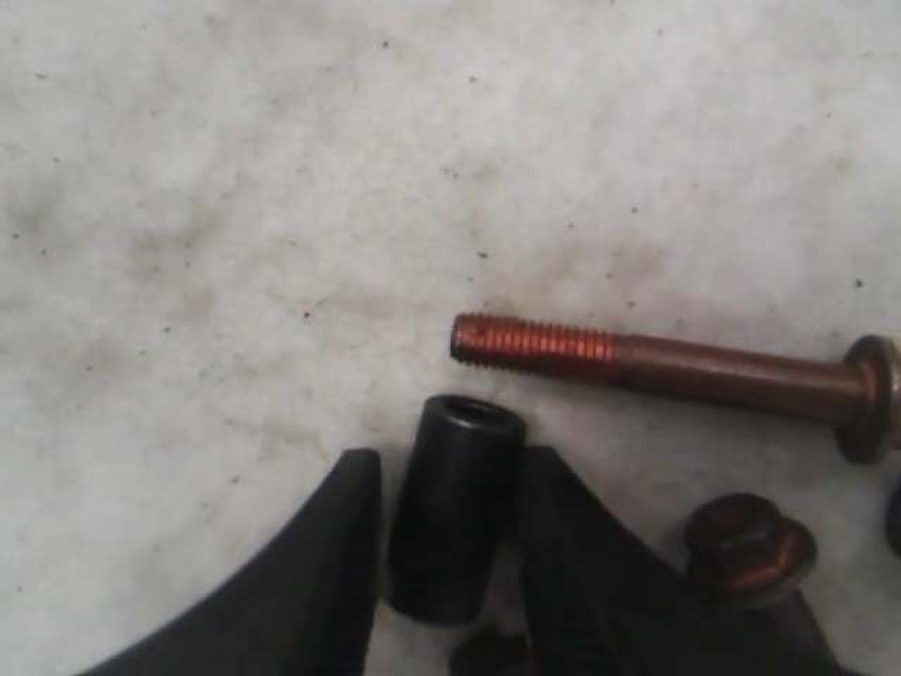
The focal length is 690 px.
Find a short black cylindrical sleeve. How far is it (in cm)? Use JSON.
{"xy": [455, 507], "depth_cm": 11.0}
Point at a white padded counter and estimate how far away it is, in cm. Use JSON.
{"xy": [211, 211], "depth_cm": 12.4}
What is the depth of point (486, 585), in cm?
11.6
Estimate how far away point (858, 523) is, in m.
0.118
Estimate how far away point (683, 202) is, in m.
0.117
